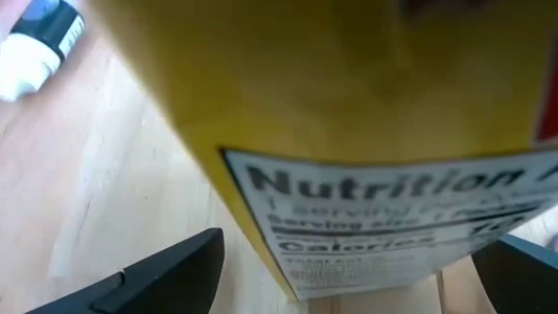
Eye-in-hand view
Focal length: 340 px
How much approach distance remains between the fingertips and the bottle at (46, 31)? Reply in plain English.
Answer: The axial distance from the jaws to the bottle at (46, 31) is 5.5 cm.
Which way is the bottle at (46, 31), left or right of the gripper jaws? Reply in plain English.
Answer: With respect to the fingers, the bottle at (46, 31) is located on the left.
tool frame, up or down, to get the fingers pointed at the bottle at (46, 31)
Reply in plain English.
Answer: For pointing at the bottle at (46, 31), the required vertical shift in the end effector's frame is up.
